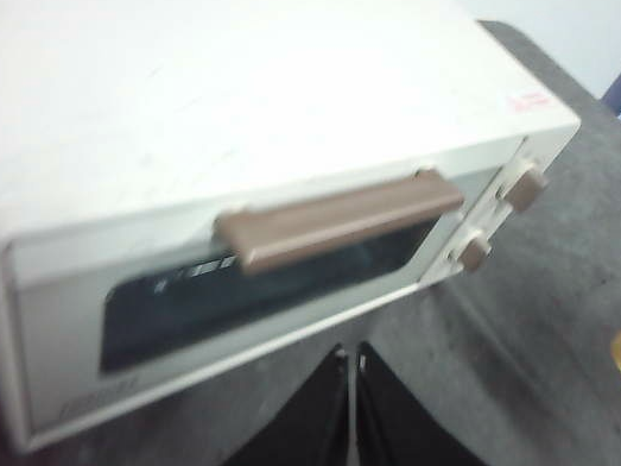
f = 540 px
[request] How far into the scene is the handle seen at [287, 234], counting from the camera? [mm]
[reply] Approximately 232 mm.
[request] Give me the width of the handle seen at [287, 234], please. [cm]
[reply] Approximately 2.5 cm.
